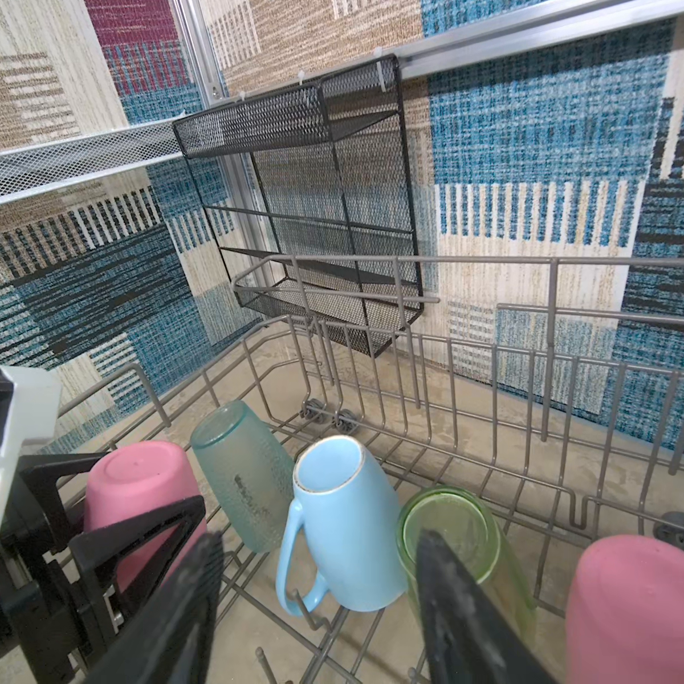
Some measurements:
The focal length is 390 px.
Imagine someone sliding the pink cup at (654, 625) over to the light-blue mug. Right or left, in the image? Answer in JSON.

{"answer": "left"}

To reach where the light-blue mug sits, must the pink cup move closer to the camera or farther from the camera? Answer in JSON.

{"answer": "farther"}

